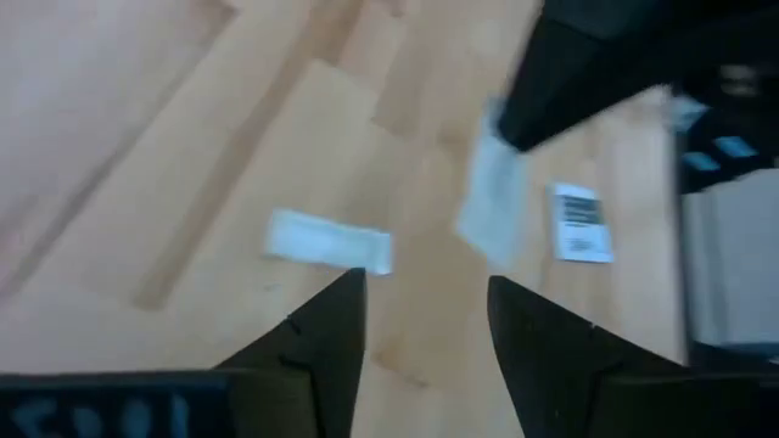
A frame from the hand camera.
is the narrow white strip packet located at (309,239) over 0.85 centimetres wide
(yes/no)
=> Yes.
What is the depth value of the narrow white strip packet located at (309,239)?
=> 18.7 centimetres.
